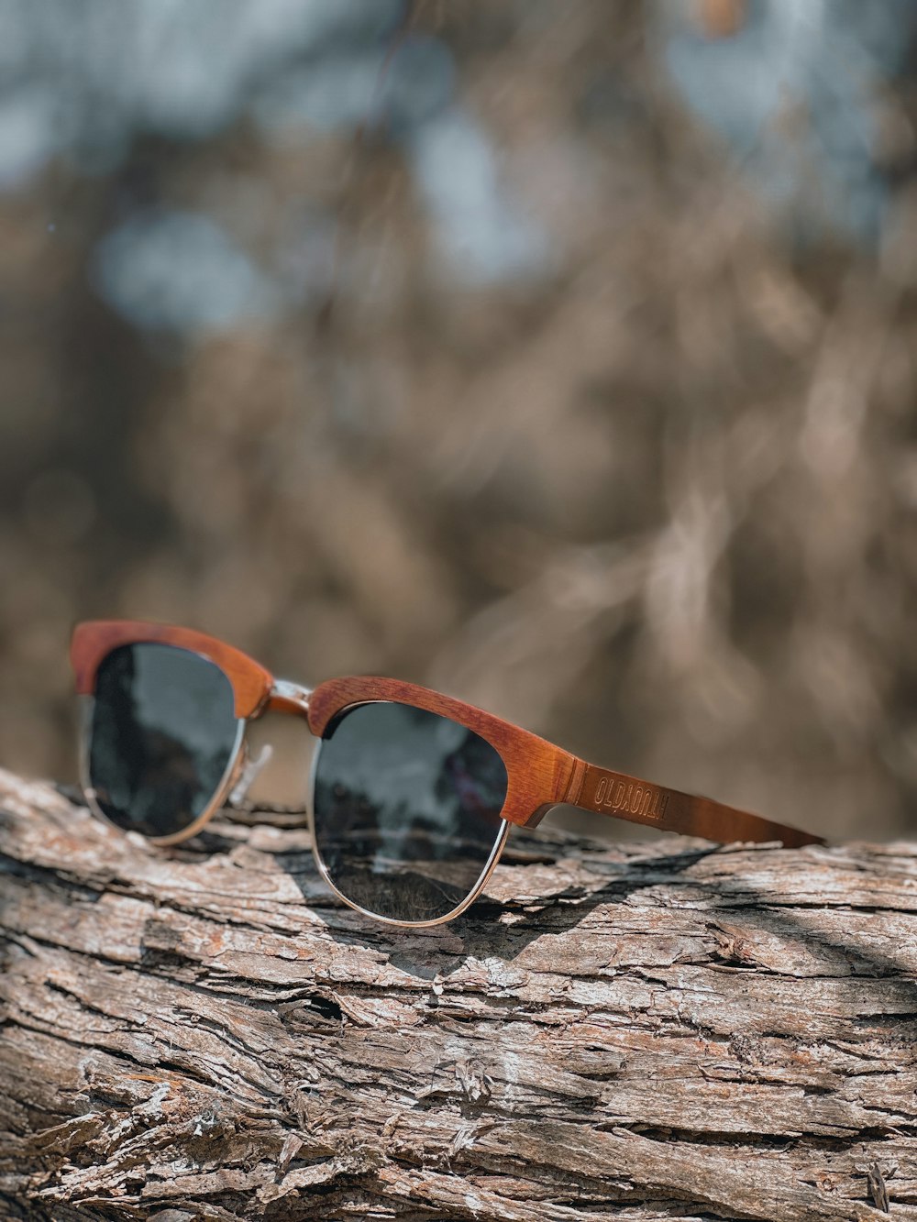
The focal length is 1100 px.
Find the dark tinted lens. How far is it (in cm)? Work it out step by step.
Location: (406, 809)
Edges: (392, 704), (421, 919)
Apparent size = sqrt((421 - 392)**2 + (919 - 704)**2) = 217 px
True size ~ 4.4 cm
Distance from the camera = focal length * true size / apparent size = 1100 * 4.4 / 217 = 22.3 cm
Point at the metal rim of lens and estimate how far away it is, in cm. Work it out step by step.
Location: (367, 910)
Edges: (308, 796), (469, 906)
Apparent size = sqrt((469 - 308)**2 + (906 - 796)**2) = 195 px
True size ~ 3.6 cm
Distance from the camera = focal length * true size / apparent size = 1100 * 3.6 / 195 = 20.3 cm
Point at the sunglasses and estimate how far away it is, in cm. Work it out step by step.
Location: (365, 767)
Edges: (83, 712), (823, 841)
Apparent size = sqrt((823 - 83)**2 + (841 - 712)**2) = 751 px
True size ~ 15.6 cm
Distance from the camera = focal length * true size / apparent size = 1100 * 15.6 / 751 = 22.8 cm
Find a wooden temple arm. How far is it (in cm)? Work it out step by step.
Location: (674, 808)
Edges: (571, 784), (823, 842)
Apparent size = sqrt((823 - 571)**2 + (842 - 784)**2) = 259 px
True size ~ 5.0 cm
Distance from the camera = focal length * true size / apparent size = 1100 * 5.0 / 259 = 21.2 cm
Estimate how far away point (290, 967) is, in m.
0.20
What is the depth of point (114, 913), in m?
0.22
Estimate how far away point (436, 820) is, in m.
0.22
